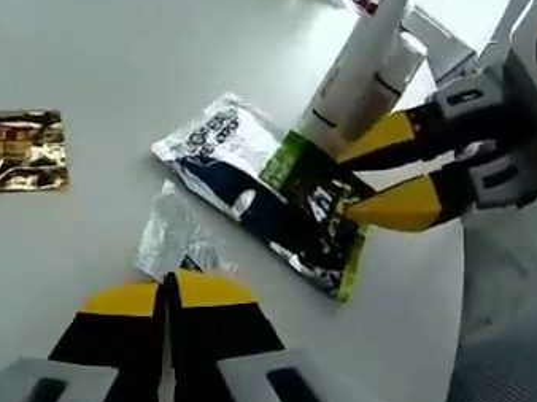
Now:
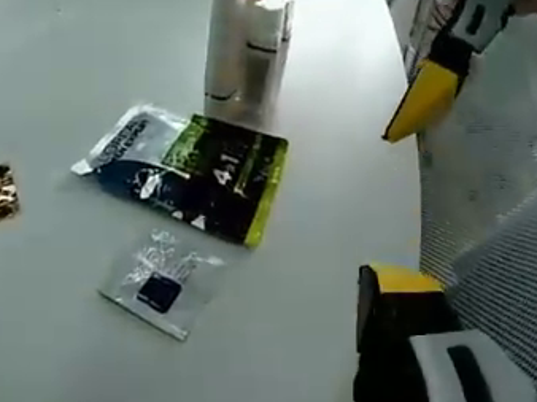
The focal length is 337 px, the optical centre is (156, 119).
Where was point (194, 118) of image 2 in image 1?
[291, 134]
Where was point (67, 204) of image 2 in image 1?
[136, 193]
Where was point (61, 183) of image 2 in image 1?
[130, 163]
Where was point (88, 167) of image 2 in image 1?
[170, 153]
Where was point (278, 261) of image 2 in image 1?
[362, 324]
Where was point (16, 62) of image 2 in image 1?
out of view
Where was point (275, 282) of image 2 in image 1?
[357, 347]
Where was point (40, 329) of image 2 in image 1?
hidden
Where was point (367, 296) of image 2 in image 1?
on the gripper
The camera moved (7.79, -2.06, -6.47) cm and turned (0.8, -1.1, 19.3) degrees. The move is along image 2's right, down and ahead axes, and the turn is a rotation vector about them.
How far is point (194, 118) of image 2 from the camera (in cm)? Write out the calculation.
Same point in image 1: (291, 134)
Lens distortion: too large to triangulate
Estimated depth ~ 32.6 cm
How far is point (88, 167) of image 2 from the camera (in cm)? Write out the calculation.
Same point in image 1: (170, 153)
Lens distortion: small
Without the rotation = (170, 153) rotated by (-0.8, 1.1, -19.3) degrees = (188, 150)
Shift in x = 188 - 88 = 100 px
Pixels from centre = 188 - 156 = 32 px
Depth = (focal length * move right - pixels from centre * move ahead) / shift = (337 * 7.79 - 32 * (-6.47)) / 100 = (2625.23 - (-207.04)) / 100 = 2832.27 / 100 = 28.3 cm
